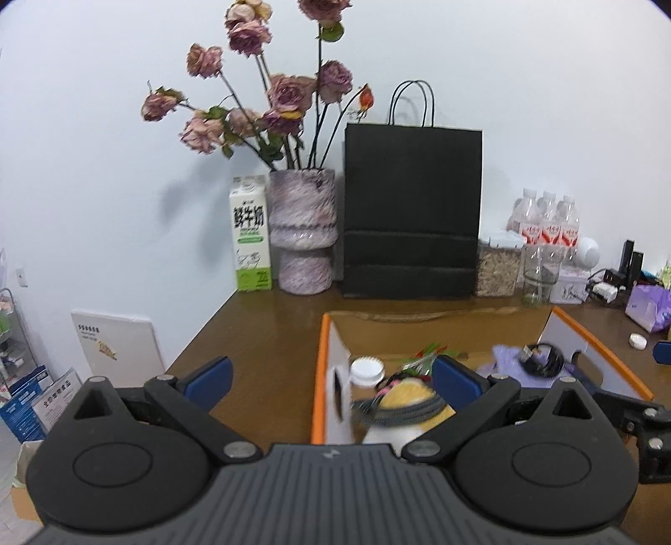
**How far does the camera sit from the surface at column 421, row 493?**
44 mm

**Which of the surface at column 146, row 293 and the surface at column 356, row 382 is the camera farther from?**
the surface at column 146, row 293

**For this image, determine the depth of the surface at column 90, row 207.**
709 mm

